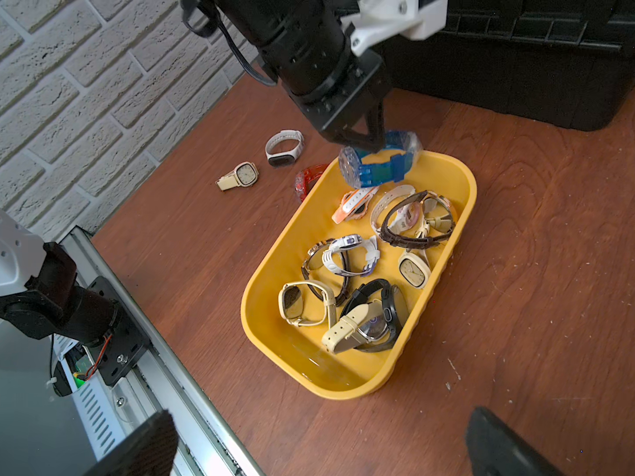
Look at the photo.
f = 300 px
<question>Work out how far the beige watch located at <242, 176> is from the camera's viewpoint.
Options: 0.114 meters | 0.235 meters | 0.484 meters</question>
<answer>0.484 meters</answer>
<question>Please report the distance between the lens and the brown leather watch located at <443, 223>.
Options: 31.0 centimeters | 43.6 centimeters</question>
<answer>31.0 centimeters</answer>
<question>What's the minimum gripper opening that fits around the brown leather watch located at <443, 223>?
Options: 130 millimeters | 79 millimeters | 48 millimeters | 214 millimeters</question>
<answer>79 millimeters</answer>
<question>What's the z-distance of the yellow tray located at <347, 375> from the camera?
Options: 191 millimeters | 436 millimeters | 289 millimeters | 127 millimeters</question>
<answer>289 millimeters</answer>
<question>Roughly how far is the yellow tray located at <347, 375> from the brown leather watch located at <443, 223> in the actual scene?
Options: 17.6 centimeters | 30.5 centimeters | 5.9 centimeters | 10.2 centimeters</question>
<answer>17.6 centimeters</answer>
